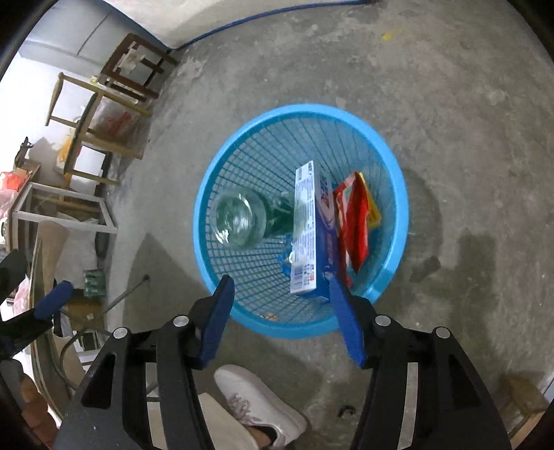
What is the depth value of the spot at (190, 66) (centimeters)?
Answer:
about 79.8 cm
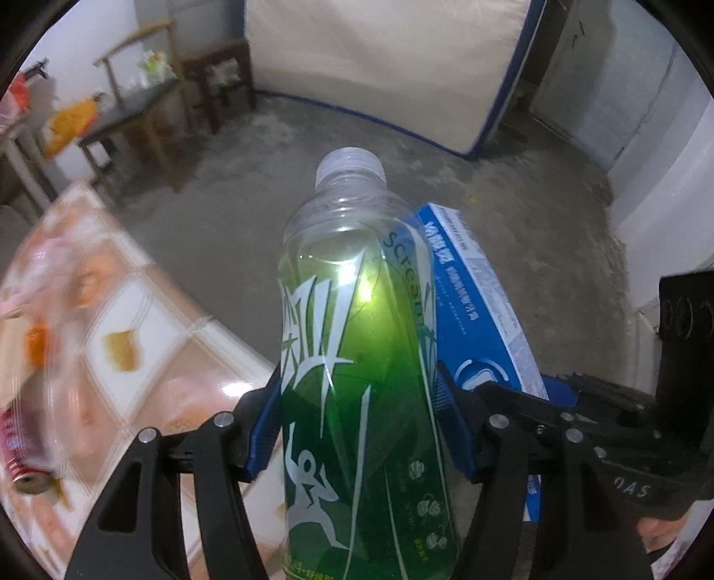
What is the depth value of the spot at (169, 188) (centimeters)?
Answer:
about 86.7 cm
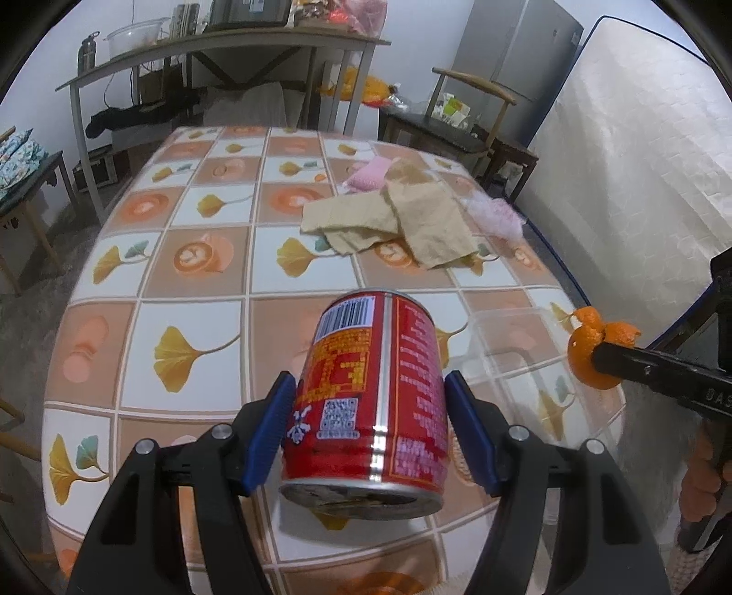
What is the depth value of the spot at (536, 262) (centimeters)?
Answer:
about 35.3 cm
